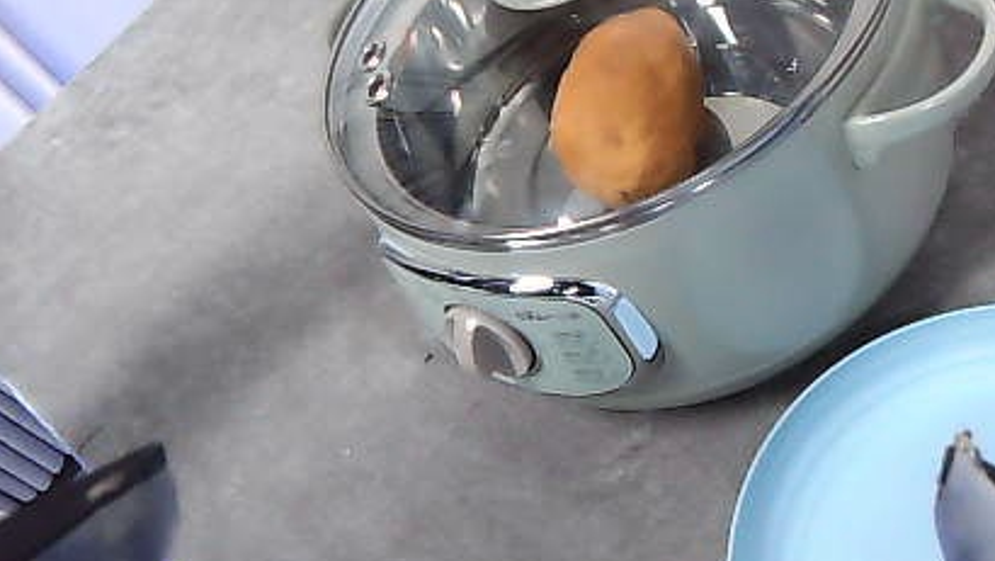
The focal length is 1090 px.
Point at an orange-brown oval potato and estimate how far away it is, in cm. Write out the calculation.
Pixel: (629, 91)
Edge pixels: (554, 106), (702, 106)
Size in the image = 702 - 554 = 148 px
Real size ≈ 6.2 cm
Depth = focal length × real size / size in the image = 1090 × 6.2 / 148 = 45.7 cm
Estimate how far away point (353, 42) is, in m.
0.479
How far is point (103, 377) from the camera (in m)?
0.628
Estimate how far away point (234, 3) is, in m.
0.823
